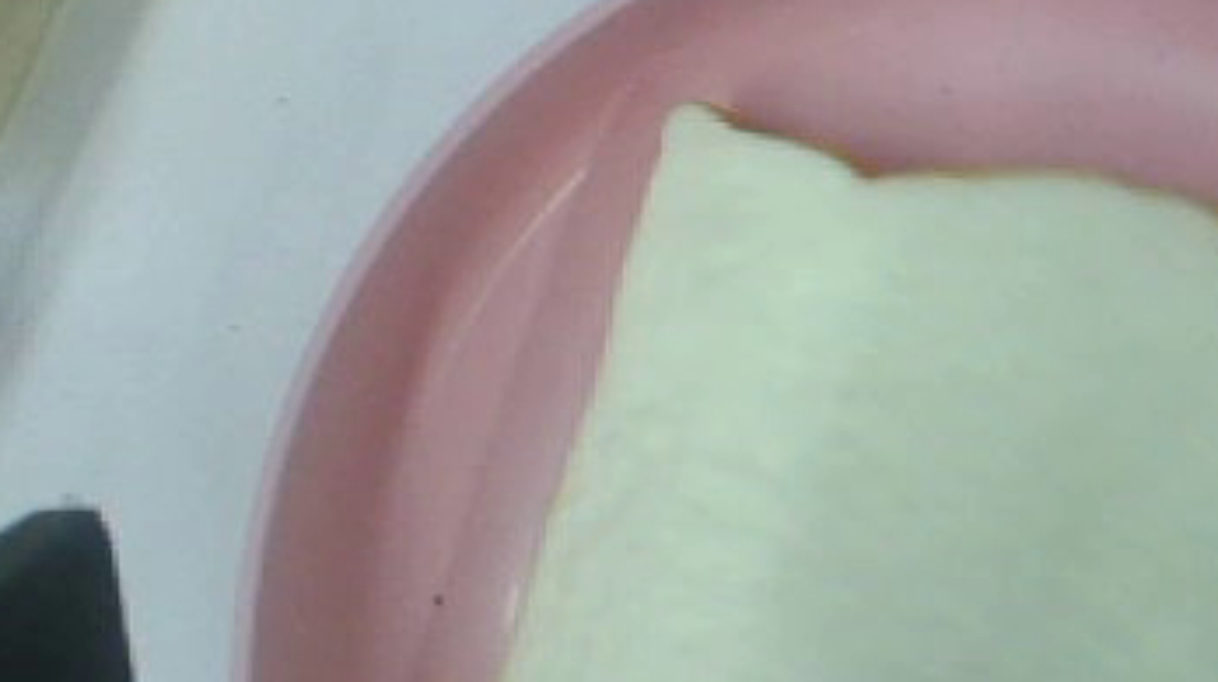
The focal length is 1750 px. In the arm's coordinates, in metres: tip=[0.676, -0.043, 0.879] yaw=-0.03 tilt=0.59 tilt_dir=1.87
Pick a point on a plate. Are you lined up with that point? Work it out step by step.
Plate: at (1198, 47)
Spot straight below the gripper: (928, 549)
Offset right in the image ≈ 0.038 m
Offset up in the image ≈ 0.072 m
Image right, in the arm's axes = (cos(yaw), sin(yaw)) = (cos(-0.03), sin(-0.03)) = (1.000, -0.030)
Image up, in the arm's axes = (-sin(yaw), cos(yaw)) = (0.030, 1.000)
Move = offset right × image right + offset up × image up = 0.038 × (1.000, -0.030) + 0.072 × (0.030, 1.000) = (0.040, 0.071) m
Goal = tip + move = (0.676, -0.043) + (0.040, 0.071) = (0.716, 0.028) m
Distance to move = √(0.040² + 0.071²) = 0.081 m
Lined up (within 0.02 m)? 0.081 ≥ 0.02, so no
